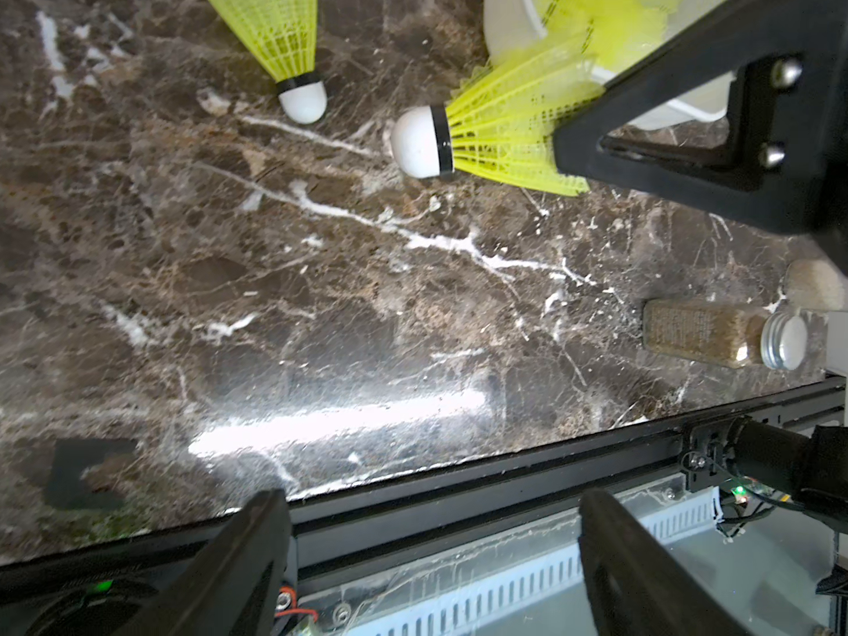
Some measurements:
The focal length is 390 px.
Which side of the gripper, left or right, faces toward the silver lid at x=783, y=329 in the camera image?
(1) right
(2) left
1
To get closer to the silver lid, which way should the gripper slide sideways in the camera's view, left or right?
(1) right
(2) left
1
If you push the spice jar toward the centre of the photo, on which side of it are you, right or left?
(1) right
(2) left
1
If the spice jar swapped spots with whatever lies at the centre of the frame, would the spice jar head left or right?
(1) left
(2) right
1
